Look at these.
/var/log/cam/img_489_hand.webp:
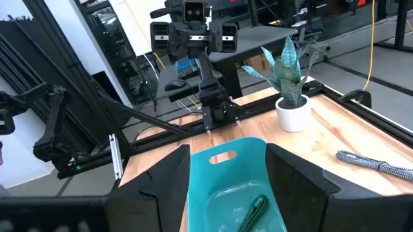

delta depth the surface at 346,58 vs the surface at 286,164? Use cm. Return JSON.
{"estimate_cm": 286}
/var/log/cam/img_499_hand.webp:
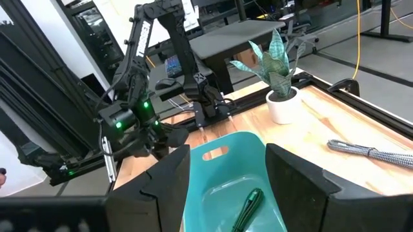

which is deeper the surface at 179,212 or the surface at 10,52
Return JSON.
{"estimate": "surface at 10,52"}
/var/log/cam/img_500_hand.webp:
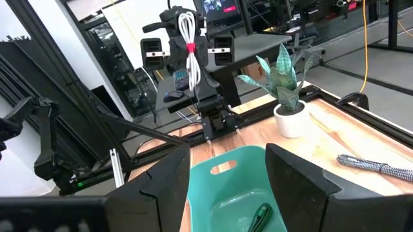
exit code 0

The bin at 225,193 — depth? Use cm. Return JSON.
{"estimate_cm": 48}
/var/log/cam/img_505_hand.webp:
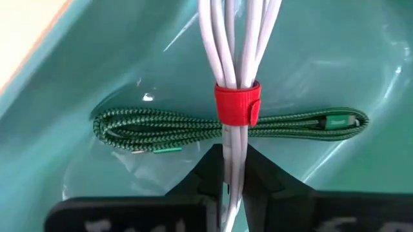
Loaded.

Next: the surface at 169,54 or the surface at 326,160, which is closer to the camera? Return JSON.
{"estimate": "surface at 169,54"}
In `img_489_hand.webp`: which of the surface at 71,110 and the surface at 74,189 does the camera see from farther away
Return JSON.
{"estimate": "surface at 71,110"}
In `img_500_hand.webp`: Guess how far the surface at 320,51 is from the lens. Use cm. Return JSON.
{"estimate_cm": 341}
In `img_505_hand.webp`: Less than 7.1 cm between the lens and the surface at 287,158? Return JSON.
{"estimate": false}
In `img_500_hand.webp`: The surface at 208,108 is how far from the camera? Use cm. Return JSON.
{"estimate_cm": 69}
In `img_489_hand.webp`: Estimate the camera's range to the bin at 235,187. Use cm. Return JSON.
{"estimate_cm": 48}
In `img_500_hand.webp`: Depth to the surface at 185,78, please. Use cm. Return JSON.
{"estimate_cm": 125}
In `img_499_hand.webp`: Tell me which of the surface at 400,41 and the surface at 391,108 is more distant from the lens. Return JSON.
{"estimate": "surface at 400,41"}
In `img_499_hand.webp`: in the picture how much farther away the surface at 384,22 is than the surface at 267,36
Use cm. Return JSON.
{"estimate_cm": 174}
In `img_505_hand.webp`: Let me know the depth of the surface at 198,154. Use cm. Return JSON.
{"estimate_cm": 14}
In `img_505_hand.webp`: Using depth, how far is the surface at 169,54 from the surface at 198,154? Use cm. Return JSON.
{"estimate_cm": 7}
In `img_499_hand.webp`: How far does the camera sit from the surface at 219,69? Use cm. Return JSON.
{"estimate_cm": 106}
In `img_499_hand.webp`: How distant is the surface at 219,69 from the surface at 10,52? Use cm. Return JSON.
{"estimate_cm": 255}
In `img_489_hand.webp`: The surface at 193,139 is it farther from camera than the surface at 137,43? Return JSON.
{"estimate": false}
